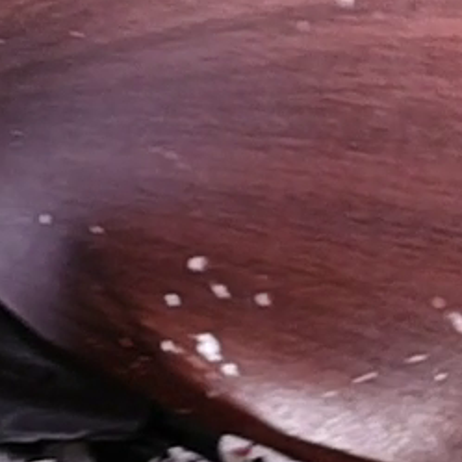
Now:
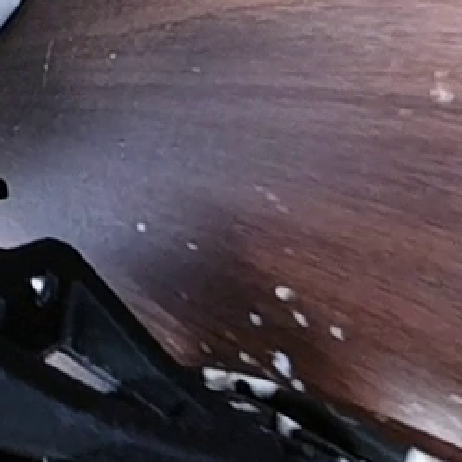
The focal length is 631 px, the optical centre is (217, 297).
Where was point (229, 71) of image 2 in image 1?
[111, 27]
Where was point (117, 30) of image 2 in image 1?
[0, 13]
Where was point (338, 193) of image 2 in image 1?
[242, 135]
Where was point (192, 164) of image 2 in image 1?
[85, 137]
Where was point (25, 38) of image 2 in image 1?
out of view
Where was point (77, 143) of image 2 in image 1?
out of view
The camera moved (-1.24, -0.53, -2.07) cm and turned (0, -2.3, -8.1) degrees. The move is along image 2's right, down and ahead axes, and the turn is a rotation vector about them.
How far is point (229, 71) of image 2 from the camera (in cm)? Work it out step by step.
Match in image 1: (111, 27)
Lens distortion: too large to triangulate
Depth ~ 14.8 cm
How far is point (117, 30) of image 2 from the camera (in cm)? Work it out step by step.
Match in image 1: (0, 13)
Lens distortion: too large to triangulate
Depth ~ 18.3 cm
